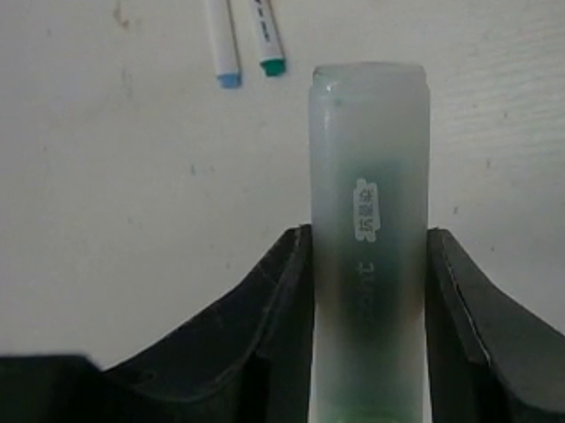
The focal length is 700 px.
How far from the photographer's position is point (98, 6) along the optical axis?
0.499 m

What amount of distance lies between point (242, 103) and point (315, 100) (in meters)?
0.277

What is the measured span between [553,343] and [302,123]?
291 millimetres

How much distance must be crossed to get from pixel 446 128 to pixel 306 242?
18.8cm

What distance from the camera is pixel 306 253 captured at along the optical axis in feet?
0.439

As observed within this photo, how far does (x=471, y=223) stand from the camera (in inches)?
11.98

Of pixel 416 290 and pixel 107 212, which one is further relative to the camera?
pixel 107 212

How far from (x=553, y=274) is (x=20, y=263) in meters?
0.464

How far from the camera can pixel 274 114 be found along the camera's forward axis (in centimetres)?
38.6

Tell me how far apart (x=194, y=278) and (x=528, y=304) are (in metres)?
0.223

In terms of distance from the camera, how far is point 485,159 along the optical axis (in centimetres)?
29.6

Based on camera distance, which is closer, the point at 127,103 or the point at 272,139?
the point at 272,139

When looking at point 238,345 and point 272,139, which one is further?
point 272,139

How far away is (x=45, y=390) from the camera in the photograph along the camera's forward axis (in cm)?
3.8

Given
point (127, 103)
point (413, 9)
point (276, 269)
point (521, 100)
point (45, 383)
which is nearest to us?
point (45, 383)

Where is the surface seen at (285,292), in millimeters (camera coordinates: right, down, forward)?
(1, 12, 112)

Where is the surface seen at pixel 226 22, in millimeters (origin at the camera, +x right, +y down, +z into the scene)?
(-32, -108, 399)

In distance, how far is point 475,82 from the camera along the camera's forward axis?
29.6 cm

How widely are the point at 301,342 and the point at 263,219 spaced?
0.935ft

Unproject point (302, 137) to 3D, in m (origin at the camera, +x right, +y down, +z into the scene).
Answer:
(0.011, -0.039, 0.372)

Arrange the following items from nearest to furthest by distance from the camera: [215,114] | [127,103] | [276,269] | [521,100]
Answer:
[276,269] < [521,100] < [215,114] < [127,103]

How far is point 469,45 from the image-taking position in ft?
0.968

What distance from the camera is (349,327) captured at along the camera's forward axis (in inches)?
5.59
